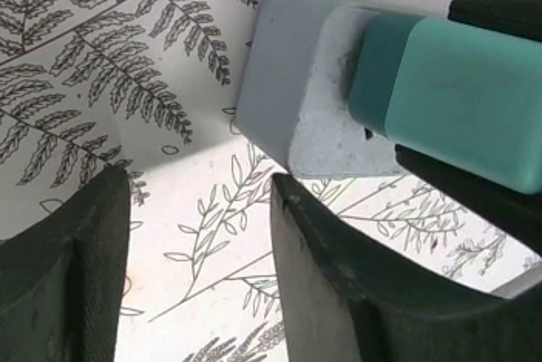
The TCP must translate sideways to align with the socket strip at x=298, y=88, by 2.3 cm to the right.
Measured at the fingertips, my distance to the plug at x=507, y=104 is 7.2 cm.
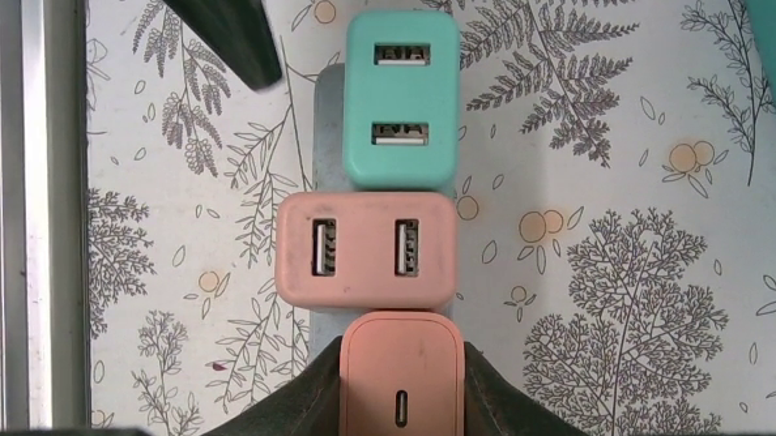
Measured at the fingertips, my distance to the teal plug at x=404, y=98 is 7.0 cm.
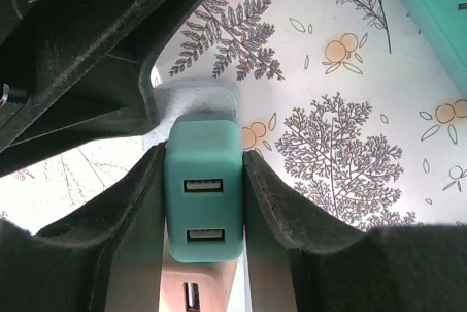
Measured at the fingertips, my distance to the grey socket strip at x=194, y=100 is 3.2 cm.
